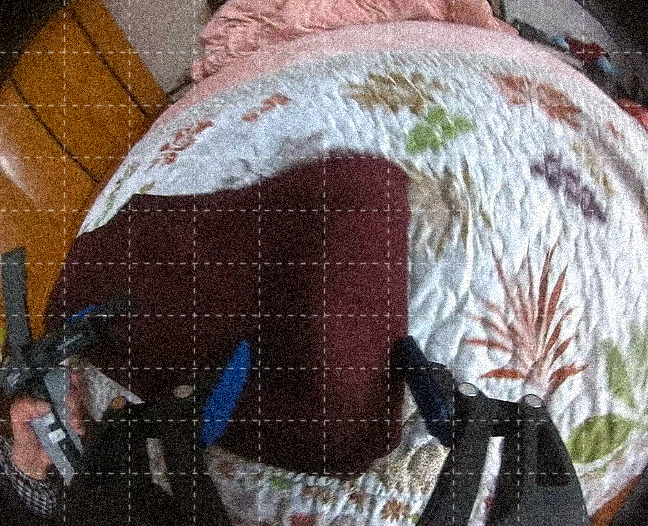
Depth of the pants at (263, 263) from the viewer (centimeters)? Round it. Roughly 13 cm.
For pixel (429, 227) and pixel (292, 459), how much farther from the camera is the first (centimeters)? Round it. Roughly 5 cm.
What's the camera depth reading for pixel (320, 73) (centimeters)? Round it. Roughly 32 cm.
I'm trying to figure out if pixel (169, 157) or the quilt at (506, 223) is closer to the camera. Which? The quilt at (506, 223).
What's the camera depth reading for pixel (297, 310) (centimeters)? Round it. Roughly 11 cm.
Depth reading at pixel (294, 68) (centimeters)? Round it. Roughly 38 cm.
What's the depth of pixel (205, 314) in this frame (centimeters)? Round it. Roughly 13 cm.
